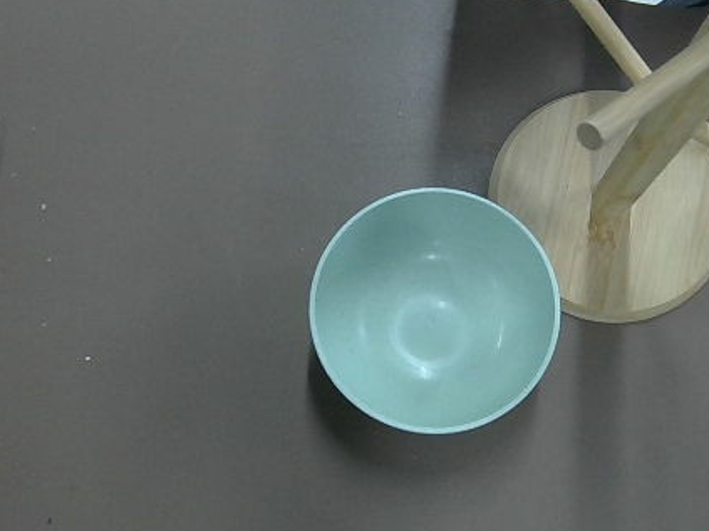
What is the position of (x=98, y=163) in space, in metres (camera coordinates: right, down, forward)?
(-0.162, -0.065, 0.510)

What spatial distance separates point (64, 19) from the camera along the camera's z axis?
0.538 m

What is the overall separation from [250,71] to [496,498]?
1.026ft

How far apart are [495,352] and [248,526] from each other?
17.1 centimetres

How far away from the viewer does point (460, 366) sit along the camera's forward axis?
1.483 feet

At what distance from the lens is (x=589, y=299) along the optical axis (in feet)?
1.499

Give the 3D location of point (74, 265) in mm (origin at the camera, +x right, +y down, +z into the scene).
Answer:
(-171, 0, 494)

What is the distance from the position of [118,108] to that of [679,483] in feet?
1.374

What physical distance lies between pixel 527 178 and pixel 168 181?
22.7 centimetres

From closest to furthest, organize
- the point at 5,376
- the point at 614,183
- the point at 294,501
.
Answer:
the point at 614,183 < the point at 294,501 < the point at 5,376

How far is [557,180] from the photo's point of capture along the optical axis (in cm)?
47.6

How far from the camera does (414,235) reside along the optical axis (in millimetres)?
451

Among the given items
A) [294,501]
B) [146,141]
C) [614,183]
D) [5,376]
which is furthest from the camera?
[146,141]

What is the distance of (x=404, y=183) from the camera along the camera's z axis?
0.493m

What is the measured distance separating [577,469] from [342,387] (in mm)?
150

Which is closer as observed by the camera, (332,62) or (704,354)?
(704,354)

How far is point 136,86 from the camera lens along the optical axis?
0.522 meters

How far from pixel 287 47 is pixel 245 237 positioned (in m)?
0.134

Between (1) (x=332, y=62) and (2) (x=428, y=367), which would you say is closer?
(2) (x=428, y=367)

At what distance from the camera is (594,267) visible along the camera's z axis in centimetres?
46.1

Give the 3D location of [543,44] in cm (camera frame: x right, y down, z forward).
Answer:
(12.7, -14.9, 51.2)

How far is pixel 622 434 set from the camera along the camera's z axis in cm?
44.4
